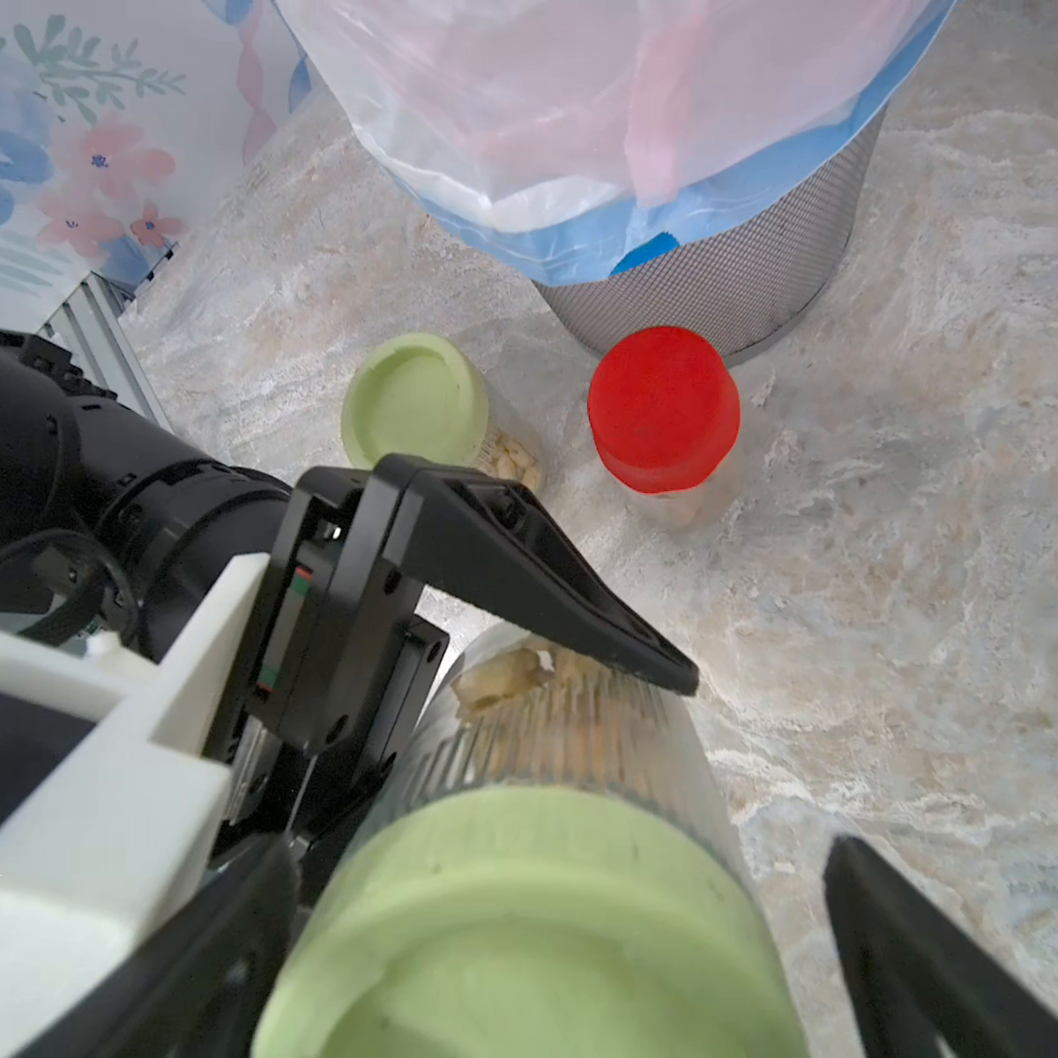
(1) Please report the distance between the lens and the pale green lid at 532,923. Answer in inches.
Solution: 3.0 inches
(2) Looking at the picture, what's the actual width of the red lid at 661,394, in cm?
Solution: 6.9 centimetres
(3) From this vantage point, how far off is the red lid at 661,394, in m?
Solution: 0.272 metres
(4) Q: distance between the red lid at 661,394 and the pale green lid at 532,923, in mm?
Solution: 227 millimetres
